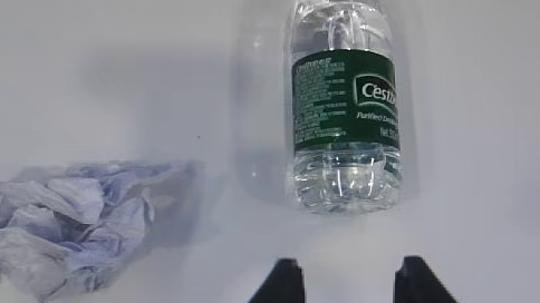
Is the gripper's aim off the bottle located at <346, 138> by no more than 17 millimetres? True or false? false
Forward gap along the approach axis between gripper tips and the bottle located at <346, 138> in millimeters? 164
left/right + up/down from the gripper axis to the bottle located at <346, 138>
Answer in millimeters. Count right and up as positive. 2, -35
